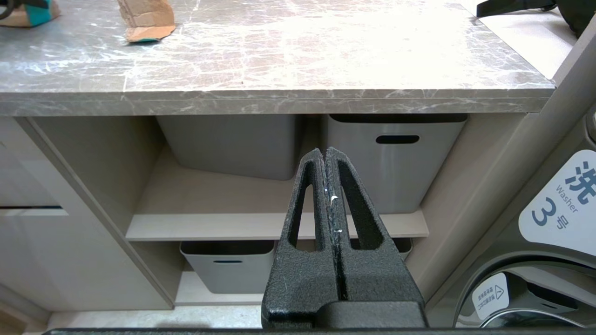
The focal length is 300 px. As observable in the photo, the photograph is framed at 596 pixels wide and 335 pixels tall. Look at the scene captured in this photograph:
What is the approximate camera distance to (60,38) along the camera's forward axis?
465 mm

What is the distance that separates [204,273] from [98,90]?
2.156 ft

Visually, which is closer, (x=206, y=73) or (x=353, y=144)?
(x=206, y=73)

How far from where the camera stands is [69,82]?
1.233 feet

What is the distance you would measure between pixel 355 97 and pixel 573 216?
0.300m

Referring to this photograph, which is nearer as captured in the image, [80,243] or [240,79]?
[240,79]

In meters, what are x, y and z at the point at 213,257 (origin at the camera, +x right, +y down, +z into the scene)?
(-0.229, 0.237, 0.798)

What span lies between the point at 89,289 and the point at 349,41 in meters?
0.961

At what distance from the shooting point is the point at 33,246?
68.2cm

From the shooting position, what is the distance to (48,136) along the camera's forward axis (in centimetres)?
48.0

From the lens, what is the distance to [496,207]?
1.752 feet

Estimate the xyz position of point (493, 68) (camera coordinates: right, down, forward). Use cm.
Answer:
(26.8, -13.8, 41.1)

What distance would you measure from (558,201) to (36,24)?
32.57 inches

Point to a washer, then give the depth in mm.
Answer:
(558, 209), 382 mm

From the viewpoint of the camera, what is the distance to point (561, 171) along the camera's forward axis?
382 millimetres

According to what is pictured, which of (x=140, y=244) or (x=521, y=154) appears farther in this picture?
(x=140, y=244)

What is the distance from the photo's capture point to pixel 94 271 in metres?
0.774

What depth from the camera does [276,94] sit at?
37.2 centimetres
